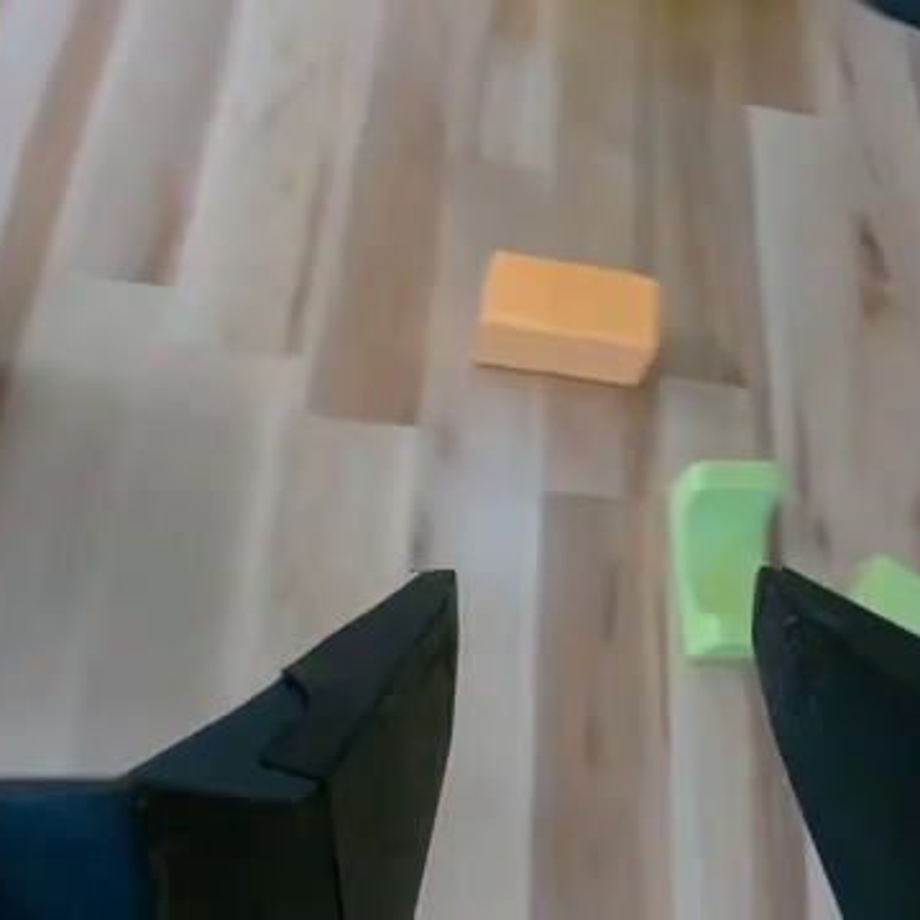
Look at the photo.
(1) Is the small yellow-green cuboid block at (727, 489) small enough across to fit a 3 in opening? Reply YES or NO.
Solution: YES
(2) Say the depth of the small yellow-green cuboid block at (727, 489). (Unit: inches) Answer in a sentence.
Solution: The estimated depth of the small yellow-green cuboid block at (727, 489) from the camera is 10.6 in.
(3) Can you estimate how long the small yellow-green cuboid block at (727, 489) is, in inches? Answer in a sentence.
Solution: Taking its longest dimension, the small yellow-green cuboid block at (727, 489) measures about 2.5 in.
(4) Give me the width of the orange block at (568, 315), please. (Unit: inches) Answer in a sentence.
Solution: The true width of the orange block at (568, 315) is 1.5 in.
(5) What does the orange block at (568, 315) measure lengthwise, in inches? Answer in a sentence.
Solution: Along its longest axis, the orange block at (568, 315) measures 2.4 in.
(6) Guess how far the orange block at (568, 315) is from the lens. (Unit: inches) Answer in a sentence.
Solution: The camera sees the orange block at (568, 315) at a depth of 11.1 in.
